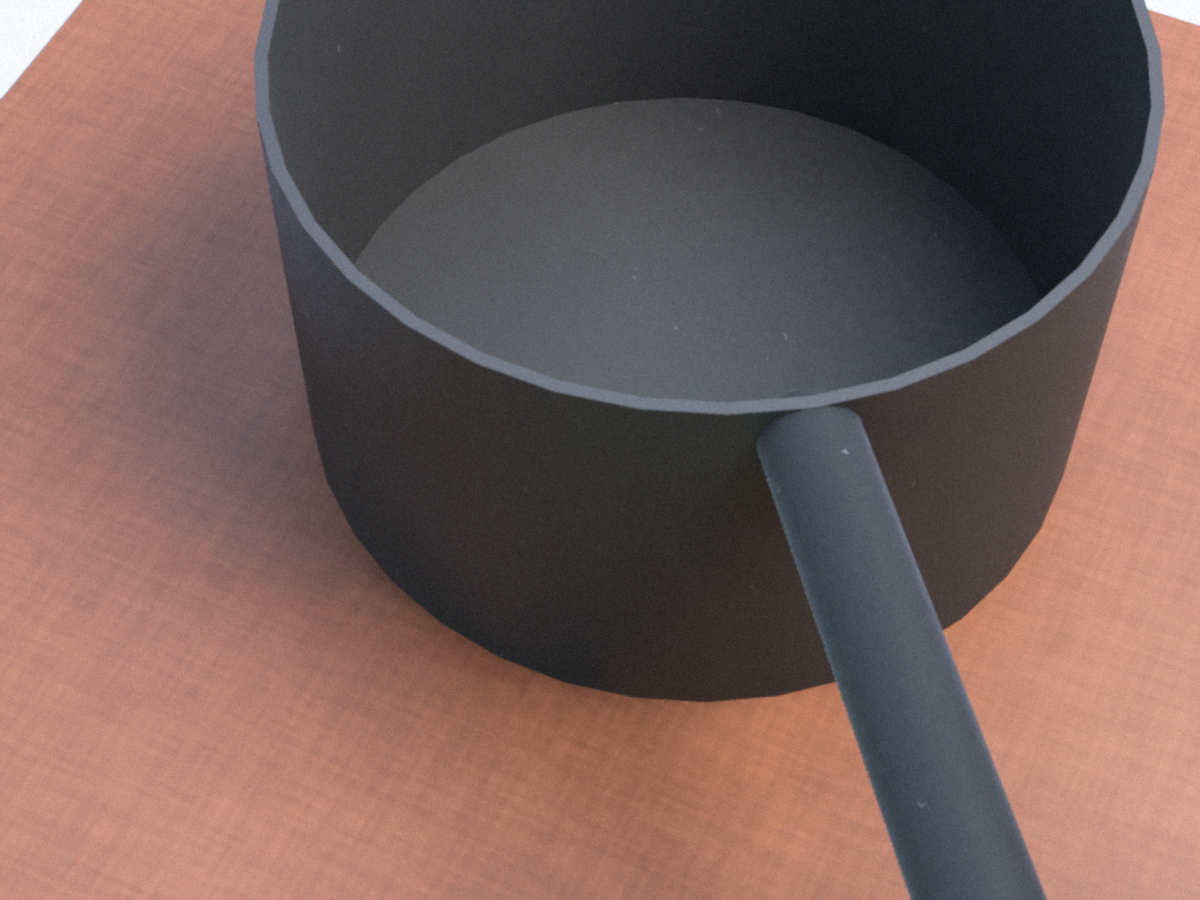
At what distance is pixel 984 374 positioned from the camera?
53.9 cm

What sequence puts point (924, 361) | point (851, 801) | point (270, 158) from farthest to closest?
1. point (924, 361)
2. point (851, 801)
3. point (270, 158)

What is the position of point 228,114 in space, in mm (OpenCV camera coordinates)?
(-102, -92, 728)

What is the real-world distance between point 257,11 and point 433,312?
126 millimetres

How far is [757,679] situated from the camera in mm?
610

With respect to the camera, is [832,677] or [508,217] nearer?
[832,677]

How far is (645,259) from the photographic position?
2.270 ft

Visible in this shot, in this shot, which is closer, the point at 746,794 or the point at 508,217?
the point at 746,794

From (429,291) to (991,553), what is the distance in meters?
0.17

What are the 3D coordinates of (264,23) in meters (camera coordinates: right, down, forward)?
(-0.075, -0.095, 0.586)

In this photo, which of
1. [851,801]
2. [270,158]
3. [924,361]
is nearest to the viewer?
[270,158]

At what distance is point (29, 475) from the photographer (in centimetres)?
65.4

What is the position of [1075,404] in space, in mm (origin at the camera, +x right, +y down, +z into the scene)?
(109, -10, 603)

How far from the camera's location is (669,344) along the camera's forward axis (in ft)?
2.21

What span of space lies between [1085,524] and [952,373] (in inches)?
5.11

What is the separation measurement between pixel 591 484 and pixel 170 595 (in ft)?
0.44

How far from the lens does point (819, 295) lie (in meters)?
0.69

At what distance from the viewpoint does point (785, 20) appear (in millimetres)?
699

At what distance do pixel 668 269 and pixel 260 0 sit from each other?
155 millimetres

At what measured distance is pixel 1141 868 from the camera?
591mm

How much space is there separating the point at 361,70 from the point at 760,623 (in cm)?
17.5

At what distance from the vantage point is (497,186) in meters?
0.71

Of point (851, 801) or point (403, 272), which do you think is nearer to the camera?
point (851, 801)
